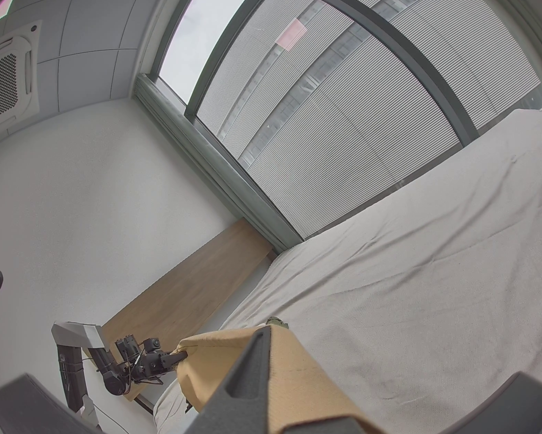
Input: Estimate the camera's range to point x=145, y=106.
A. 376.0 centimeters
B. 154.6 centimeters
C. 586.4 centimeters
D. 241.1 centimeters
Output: B
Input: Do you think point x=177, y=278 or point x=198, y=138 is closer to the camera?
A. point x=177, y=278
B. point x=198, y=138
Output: A
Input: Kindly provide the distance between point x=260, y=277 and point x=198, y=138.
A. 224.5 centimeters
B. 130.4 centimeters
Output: B
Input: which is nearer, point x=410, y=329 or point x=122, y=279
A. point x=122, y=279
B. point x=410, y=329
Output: B
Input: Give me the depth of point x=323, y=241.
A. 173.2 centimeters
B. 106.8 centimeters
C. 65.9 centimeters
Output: B
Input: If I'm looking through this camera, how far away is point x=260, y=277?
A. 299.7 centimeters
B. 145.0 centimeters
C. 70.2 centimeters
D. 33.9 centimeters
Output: B
